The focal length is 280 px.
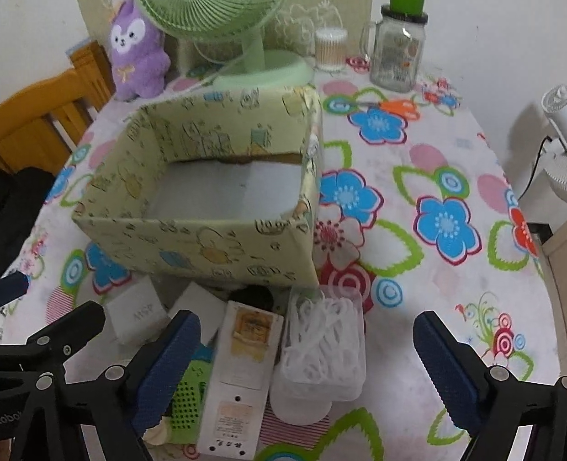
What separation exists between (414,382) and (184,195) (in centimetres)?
29.5

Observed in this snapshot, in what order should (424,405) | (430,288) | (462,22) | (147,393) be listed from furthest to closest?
(462,22) → (430,288) → (424,405) → (147,393)

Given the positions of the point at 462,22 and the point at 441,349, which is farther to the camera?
the point at 462,22

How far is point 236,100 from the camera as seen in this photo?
25.2cm

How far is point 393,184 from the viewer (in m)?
0.292

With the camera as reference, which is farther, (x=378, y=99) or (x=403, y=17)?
(x=378, y=99)

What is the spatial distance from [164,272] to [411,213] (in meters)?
0.253

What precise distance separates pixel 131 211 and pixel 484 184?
0.409 meters

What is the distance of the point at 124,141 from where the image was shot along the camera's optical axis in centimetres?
24.1

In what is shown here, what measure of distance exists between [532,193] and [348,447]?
1.140 m

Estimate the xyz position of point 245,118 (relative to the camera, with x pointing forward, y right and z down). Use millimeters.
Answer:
(267, -40, -113)

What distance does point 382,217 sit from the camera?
0.272m

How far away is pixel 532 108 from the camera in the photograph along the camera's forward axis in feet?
1.530

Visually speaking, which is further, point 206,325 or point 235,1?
point 235,1

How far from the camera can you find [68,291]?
261 mm

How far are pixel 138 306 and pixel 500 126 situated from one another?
0.850m

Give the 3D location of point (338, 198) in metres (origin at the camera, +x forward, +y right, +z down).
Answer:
(0.289, 0.057, -0.034)

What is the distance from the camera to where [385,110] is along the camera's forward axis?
0.367m

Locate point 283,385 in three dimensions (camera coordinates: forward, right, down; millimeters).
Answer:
(182, -1, 112)

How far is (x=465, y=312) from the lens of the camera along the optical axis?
210 millimetres

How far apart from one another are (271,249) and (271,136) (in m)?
0.148

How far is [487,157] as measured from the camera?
0.309m

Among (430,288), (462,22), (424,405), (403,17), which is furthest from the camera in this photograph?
(462,22)
